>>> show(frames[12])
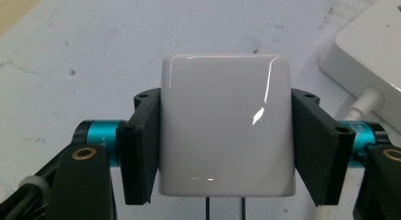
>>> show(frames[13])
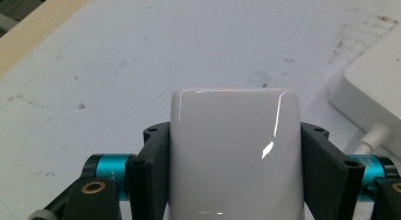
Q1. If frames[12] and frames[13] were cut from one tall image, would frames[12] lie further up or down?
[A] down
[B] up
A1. [A]

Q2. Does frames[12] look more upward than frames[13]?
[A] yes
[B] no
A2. [B]

